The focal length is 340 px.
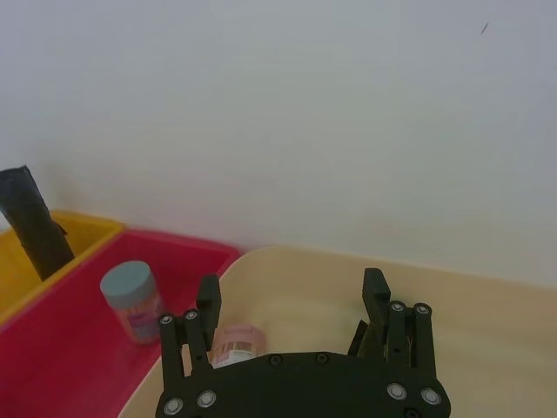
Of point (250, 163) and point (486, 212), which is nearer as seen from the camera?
point (486, 212)

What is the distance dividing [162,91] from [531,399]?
0.428 m

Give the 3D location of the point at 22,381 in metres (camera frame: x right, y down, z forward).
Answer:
(-0.255, 0.171, 0.336)

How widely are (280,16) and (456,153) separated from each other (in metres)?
0.169

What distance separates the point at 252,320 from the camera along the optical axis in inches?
14.95

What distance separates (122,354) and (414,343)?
0.330 meters

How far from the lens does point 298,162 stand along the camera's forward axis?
1.044ft

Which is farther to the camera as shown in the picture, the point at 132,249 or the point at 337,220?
the point at 132,249

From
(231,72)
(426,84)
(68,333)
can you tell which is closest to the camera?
(426,84)

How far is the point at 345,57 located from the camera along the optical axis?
25.4 centimetres

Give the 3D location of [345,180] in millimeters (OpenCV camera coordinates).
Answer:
(60, -26, 309)

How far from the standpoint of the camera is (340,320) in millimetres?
369

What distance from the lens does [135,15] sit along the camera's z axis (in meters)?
0.298

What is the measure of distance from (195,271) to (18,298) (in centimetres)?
24.9

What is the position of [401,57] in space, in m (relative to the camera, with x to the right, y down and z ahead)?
(0.086, -0.107, 0.241)

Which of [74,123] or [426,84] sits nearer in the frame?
[426,84]

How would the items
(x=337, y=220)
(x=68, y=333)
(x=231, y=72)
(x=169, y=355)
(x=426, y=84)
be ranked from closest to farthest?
(x=169, y=355) < (x=426, y=84) < (x=231, y=72) < (x=337, y=220) < (x=68, y=333)

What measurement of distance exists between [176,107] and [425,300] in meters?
0.310

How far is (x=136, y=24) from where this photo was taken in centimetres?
30.4

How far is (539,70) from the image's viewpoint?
8.50 inches

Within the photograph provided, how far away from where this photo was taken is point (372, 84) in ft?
0.845

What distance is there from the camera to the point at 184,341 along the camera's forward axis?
0.146m

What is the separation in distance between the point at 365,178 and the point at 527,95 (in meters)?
0.127
